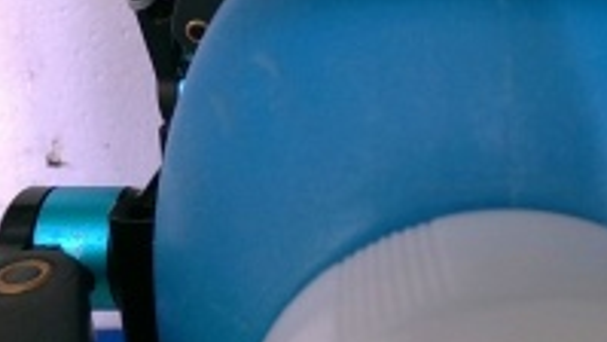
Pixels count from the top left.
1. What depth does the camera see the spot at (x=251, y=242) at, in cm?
About 7.8 centimeters
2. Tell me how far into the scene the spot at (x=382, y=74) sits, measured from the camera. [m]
About 0.075 meters
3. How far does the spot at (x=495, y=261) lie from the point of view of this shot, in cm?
About 6.4 centimeters
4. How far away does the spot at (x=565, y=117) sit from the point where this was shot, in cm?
About 7.4 centimeters
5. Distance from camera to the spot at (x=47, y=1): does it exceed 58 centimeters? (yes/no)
No
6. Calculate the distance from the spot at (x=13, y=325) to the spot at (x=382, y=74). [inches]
About 2.0 inches
